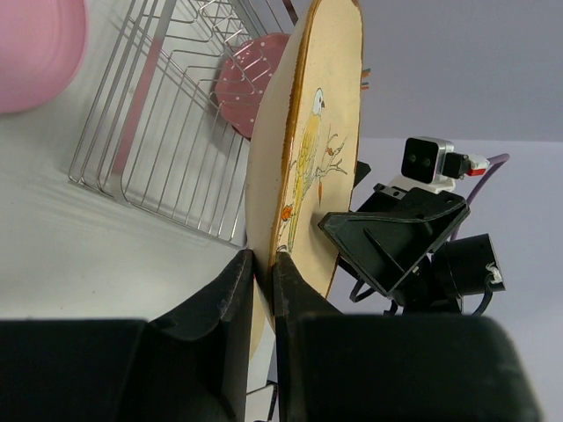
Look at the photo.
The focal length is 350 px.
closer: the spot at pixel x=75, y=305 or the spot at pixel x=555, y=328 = The spot at pixel x=75, y=305.
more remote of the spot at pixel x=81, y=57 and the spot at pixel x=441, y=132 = The spot at pixel x=441, y=132.
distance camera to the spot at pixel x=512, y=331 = 764 mm.
